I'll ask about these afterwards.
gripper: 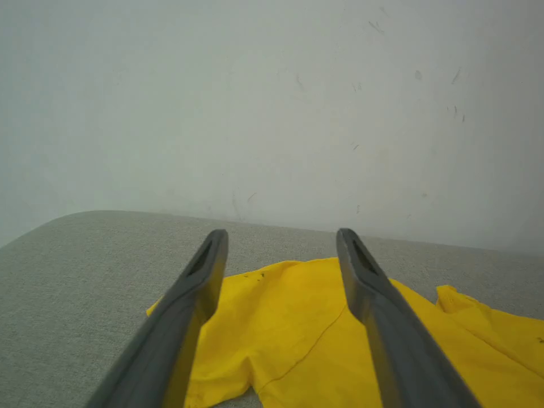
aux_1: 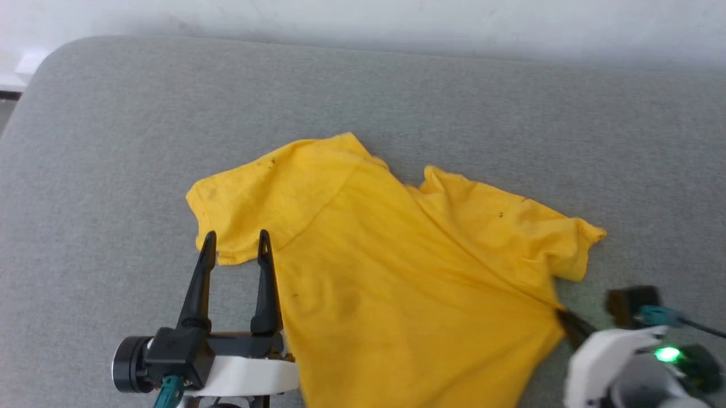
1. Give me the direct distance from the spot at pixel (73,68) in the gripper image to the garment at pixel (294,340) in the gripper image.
62.0 cm
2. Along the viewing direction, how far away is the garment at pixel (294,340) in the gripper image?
24.4 cm
